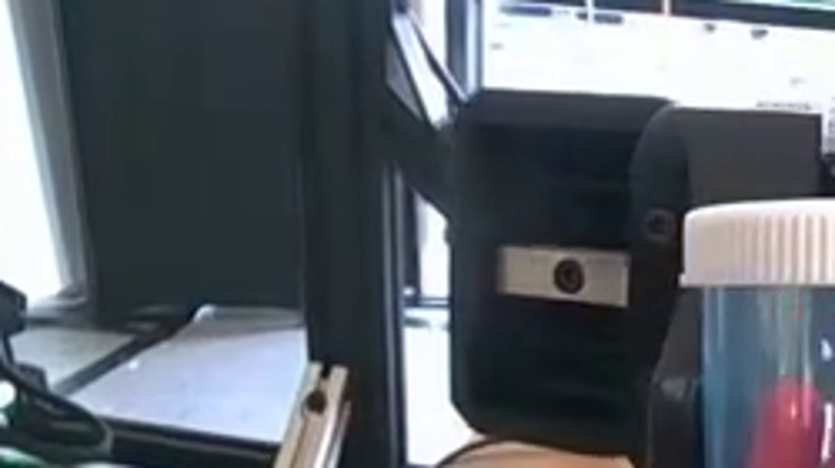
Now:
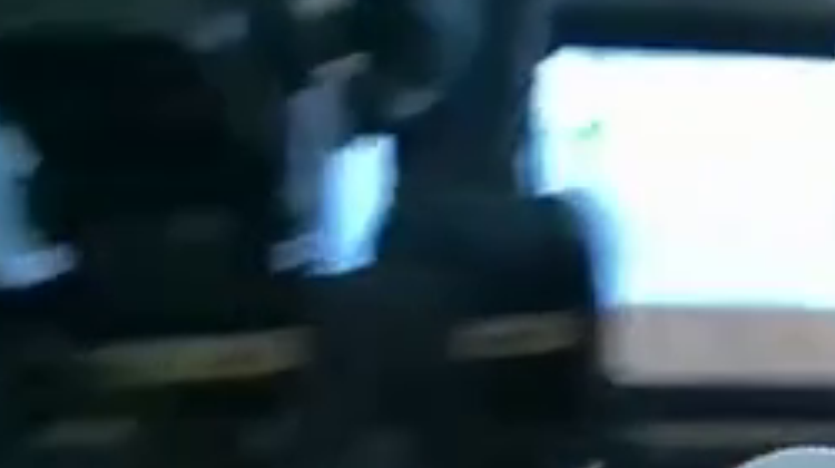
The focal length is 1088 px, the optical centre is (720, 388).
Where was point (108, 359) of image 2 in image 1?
moved
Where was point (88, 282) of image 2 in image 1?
moved
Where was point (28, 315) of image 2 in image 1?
moved
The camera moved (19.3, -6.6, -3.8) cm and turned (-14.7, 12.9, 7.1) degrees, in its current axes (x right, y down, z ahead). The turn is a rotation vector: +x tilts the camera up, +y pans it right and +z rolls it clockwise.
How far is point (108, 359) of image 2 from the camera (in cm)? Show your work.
In image 1: it moved, so can't triangulate
Depth ≈ 22.7 cm
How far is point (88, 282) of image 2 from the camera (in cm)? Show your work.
In image 1: it moved, so can't triangulate
Depth ≈ 22.3 cm
